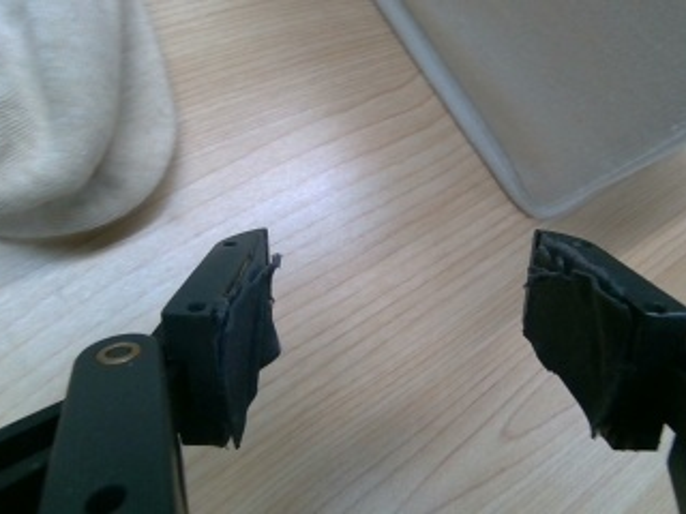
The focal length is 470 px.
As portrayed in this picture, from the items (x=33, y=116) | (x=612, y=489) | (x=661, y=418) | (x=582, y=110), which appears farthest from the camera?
(x=612, y=489)

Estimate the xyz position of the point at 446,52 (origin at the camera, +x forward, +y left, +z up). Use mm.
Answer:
(172, -39, 76)

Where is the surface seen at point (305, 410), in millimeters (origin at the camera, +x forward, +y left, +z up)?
(143, 11, -47)

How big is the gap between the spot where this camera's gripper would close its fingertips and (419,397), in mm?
57

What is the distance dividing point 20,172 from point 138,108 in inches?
1.73

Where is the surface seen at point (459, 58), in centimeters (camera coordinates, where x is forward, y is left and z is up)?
(16.8, -4.3, 7.2)

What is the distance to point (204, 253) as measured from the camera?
5.81 inches

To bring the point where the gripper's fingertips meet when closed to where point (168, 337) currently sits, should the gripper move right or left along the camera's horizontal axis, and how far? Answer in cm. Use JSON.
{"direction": "left", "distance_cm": 3.9}

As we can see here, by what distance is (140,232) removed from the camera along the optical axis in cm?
14.4

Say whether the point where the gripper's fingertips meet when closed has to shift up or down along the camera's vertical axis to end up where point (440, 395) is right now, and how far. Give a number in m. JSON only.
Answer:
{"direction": "down", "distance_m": 0.039}

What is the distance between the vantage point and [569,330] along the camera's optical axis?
87mm

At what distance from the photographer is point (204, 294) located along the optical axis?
7.7cm

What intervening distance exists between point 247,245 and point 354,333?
0.067 meters

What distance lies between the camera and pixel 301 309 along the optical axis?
0.151 meters

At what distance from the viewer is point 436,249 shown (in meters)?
0.167

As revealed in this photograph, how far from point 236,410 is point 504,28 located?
136 millimetres

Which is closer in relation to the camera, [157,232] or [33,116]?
[33,116]

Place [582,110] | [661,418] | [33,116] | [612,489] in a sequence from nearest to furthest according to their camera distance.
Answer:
[661,418] < [33,116] < [582,110] < [612,489]

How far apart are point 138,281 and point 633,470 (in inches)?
7.15

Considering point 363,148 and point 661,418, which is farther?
point 363,148

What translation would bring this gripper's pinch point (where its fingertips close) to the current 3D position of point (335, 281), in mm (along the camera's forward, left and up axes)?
(42, 15, -1)

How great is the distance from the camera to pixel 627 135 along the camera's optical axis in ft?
0.421

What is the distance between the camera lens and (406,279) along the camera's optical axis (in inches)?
6.37

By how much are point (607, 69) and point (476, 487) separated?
0.430ft

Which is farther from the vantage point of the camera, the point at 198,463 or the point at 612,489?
the point at 612,489

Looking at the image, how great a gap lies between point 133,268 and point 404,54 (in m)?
0.129

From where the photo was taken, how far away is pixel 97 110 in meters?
0.119
